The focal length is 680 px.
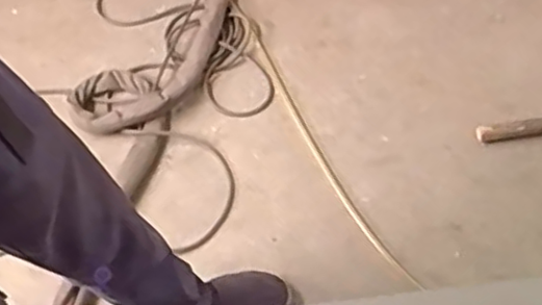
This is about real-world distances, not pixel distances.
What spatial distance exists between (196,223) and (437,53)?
719 millimetres

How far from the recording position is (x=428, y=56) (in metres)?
1.623

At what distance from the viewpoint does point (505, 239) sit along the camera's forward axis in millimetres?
1328

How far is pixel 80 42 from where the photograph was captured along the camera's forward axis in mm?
1713

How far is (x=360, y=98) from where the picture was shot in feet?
5.128

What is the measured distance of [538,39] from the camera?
5.456 ft

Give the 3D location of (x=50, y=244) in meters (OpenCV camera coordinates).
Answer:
(-0.234, 0.097, 0.720)

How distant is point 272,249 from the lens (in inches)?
53.20

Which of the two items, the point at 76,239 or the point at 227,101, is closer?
the point at 76,239

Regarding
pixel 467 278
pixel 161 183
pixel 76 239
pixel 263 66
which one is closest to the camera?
pixel 76 239

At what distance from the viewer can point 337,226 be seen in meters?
1.360

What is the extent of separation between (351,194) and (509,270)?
335 mm

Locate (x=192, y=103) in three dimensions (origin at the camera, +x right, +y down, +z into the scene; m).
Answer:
(-0.178, -0.112, 1.547)

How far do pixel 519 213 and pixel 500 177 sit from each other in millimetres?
91

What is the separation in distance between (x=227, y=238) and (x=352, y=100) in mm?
449

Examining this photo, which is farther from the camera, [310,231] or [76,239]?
[310,231]

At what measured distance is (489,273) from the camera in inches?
50.36

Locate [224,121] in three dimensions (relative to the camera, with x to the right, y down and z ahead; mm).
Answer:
(-106, -71, 1535)

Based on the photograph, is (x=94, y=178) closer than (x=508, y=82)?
Yes

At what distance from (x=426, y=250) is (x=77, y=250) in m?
0.765

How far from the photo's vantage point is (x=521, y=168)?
1.428m

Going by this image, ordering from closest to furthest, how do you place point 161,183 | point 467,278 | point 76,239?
point 76,239 → point 467,278 → point 161,183

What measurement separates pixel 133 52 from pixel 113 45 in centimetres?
5.9
